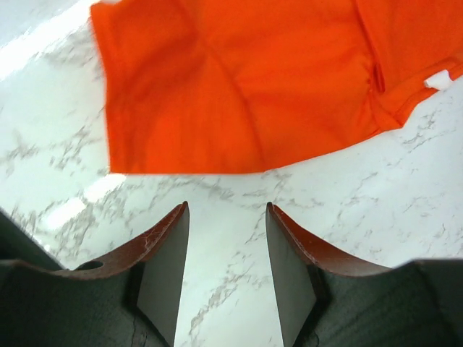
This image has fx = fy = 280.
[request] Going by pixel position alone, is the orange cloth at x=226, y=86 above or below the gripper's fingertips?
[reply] Above.
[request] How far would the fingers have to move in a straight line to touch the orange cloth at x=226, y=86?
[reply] 13.6 cm.
